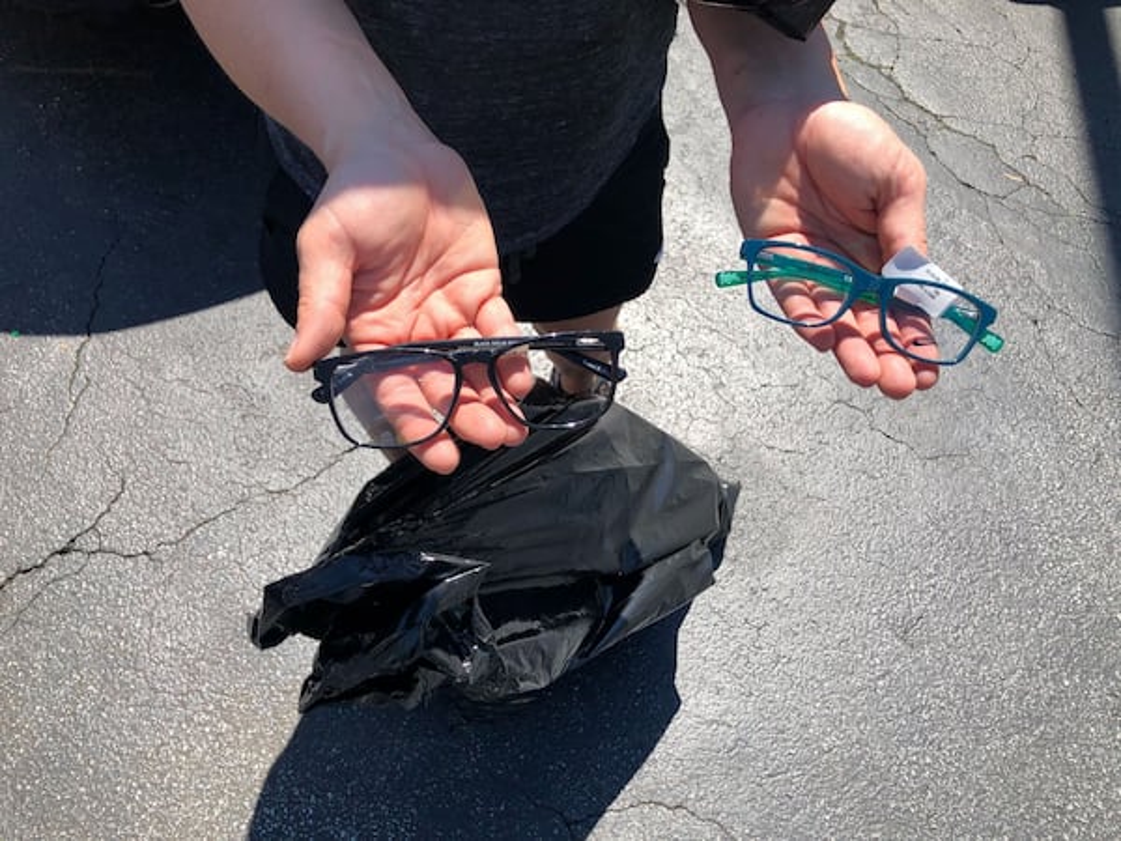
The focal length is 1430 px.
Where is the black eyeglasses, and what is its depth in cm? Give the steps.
Pixel: (439, 376)
Edge pixels: (316, 399), (615, 365)
Size in the image = sqrt((615 - 316)^2 + (399 - 365)^2) = 301 px
True size: about 14.4 cm
Distance from the camera = focal length * true size / size in the image = 1430 * 14.4 / 301 = 68.4 cm
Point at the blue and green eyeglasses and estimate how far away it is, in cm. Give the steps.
Pixel: (847, 285)
Edge pixels: (720, 273), (1000, 341)
Size in the image = sqrt((1000 - 720)^2 + (341 - 273)^2) = 288 px
True size: about 15.3 cm
Distance from the camera = focal length * true size / size in the image = 1430 * 15.3 / 288 = 76.0 cm
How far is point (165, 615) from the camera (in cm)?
102.5
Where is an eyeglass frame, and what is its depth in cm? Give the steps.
Pixel: (488, 357)
Edge pixels: (312, 391), (615, 361)
Size in the image = sqrt((615 - 312)^2 + (391 - 361)^2) = 304 px
True size: about 14.6 cm
Distance from the camera = focal length * true size / size in the image = 1430 * 14.6 / 304 = 68.7 cm
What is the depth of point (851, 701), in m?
1.04
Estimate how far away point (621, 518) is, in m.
0.92
